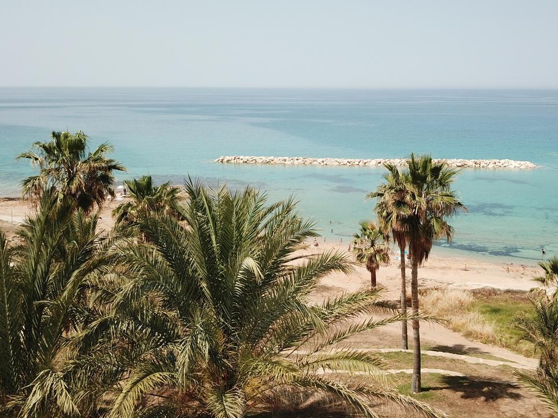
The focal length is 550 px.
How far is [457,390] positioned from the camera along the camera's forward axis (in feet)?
57.2

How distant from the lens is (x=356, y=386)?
9.83 m

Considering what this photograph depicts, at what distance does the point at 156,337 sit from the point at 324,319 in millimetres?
2985

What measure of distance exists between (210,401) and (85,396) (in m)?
2.00

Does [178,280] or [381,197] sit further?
[381,197]

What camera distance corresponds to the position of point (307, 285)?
985 cm

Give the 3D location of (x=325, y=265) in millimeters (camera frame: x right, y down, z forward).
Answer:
(849, 1019, 9956)

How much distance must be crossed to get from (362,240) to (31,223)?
23.2 m

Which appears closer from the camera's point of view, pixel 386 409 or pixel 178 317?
pixel 178 317

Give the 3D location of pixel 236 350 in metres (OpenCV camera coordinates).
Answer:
(-0.75, 2.54, 9.80)

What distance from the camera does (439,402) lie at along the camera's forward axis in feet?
54.0

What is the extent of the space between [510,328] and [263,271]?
66.1 feet

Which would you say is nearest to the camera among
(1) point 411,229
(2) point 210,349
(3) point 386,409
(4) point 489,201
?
(2) point 210,349

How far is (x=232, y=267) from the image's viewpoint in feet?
31.9

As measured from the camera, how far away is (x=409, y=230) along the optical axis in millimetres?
17373

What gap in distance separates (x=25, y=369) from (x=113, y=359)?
1310mm

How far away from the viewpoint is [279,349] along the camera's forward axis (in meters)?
9.95

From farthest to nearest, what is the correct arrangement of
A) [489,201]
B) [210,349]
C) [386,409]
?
[489,201] → [386,409] → [210,349]

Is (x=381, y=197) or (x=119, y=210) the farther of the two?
(x=119, y=210)

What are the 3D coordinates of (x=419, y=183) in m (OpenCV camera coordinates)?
(4.41, -0.81, 17.17)

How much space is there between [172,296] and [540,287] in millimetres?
28976

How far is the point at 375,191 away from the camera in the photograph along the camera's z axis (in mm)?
18339

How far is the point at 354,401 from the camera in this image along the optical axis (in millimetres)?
8644
